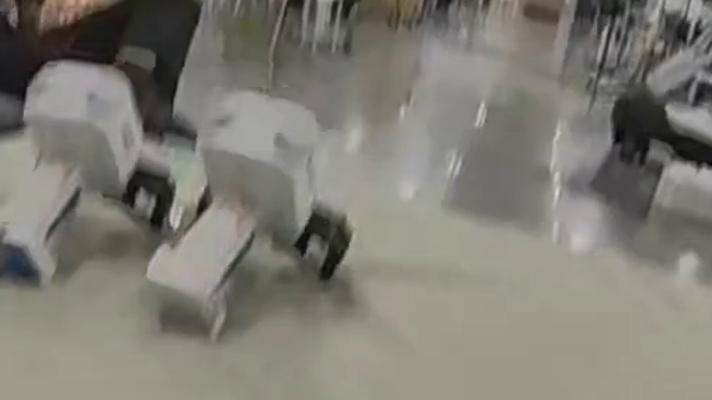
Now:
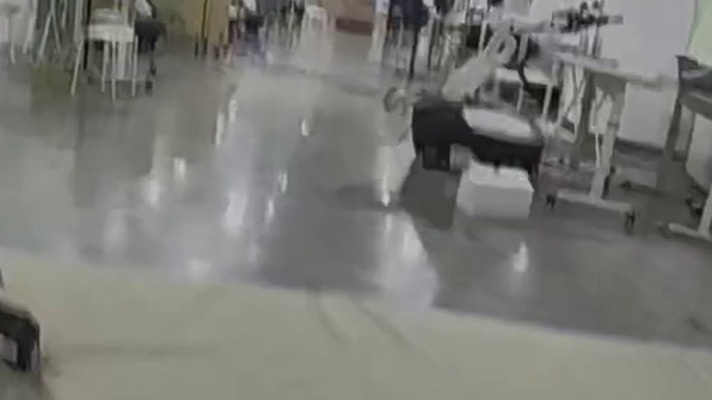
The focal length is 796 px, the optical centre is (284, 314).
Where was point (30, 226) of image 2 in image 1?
hidden
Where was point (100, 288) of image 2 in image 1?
[383, 214]
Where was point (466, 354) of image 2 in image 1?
out of view
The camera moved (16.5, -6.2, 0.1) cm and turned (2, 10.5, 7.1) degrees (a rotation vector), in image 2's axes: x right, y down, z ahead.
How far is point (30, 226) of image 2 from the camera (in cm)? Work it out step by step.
In image 1: hidden, so can't triangulate
Estimated depth ≈ 281.8 cm
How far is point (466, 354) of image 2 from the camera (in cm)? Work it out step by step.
In image 1: out of view, so can't triangulate
Estimated depth ≈ 96.3 cm
